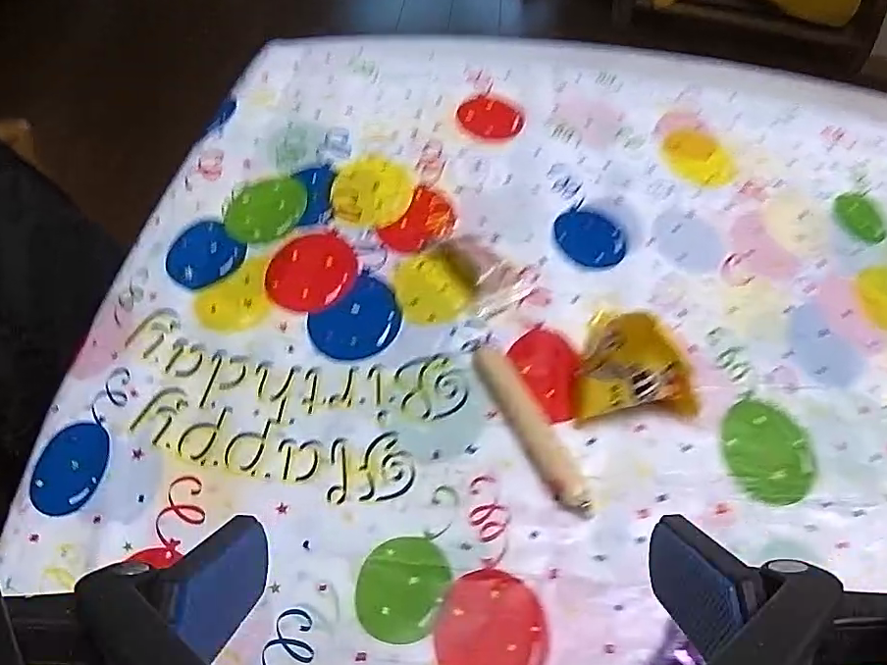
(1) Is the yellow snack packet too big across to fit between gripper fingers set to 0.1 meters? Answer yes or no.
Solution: no
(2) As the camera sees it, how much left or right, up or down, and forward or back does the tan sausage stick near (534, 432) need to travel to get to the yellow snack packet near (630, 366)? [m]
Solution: right 0.038 / up 0.027 / back 0.007
